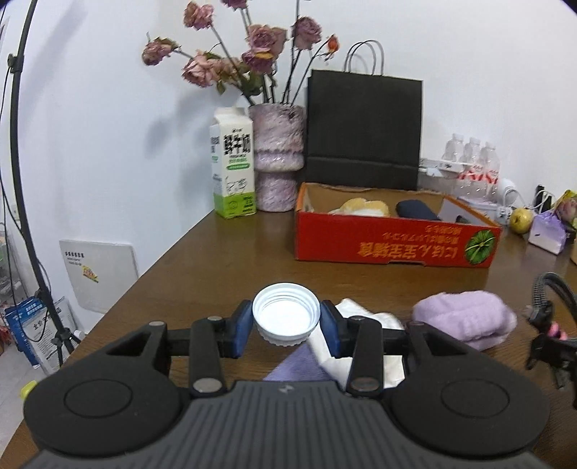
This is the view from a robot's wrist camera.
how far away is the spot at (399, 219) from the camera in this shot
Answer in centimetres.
Roughly 33.5cm from the viewpoint.
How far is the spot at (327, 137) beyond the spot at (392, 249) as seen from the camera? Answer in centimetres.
By about 18.7cm.
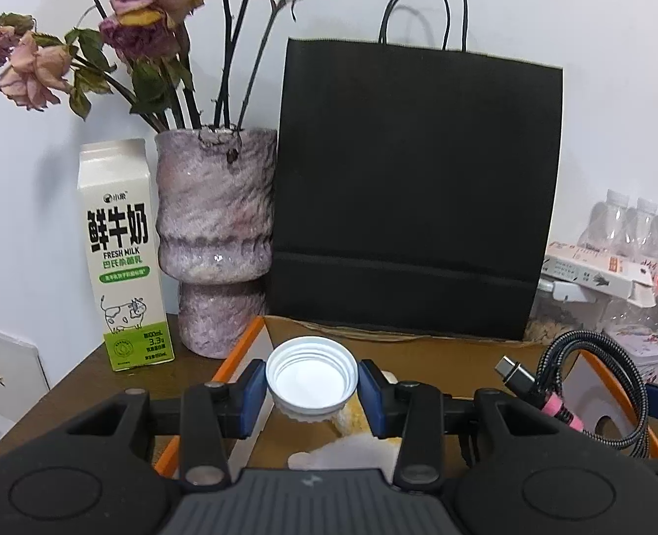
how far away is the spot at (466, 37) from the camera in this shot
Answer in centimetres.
Roughly 34.5cm from the viewpoint.
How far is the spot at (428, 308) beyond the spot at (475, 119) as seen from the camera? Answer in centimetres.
By about 5.5cm.
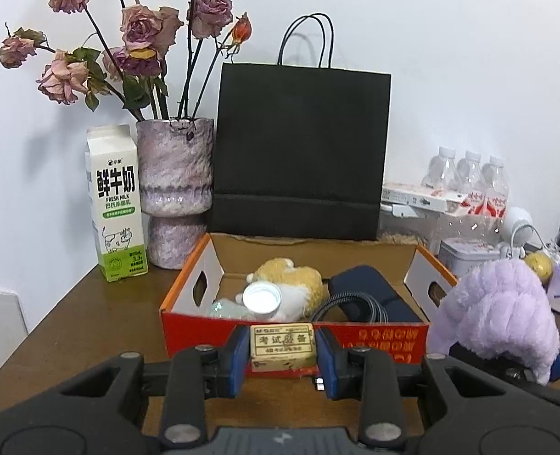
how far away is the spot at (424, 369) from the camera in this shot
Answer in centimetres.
Roughly 8.8cm from the viewpoint.
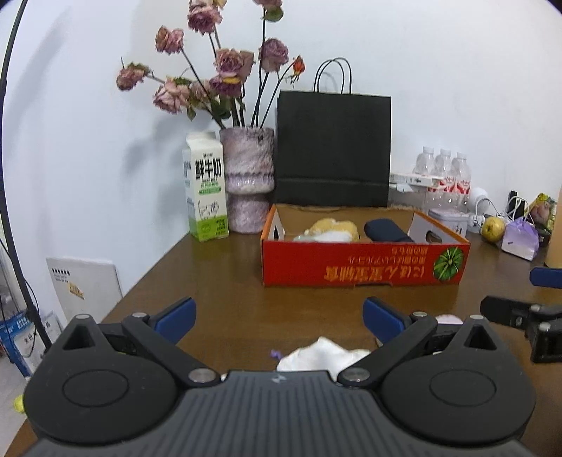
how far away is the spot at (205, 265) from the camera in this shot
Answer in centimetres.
Roughly 44.1cm from the viewpoint.
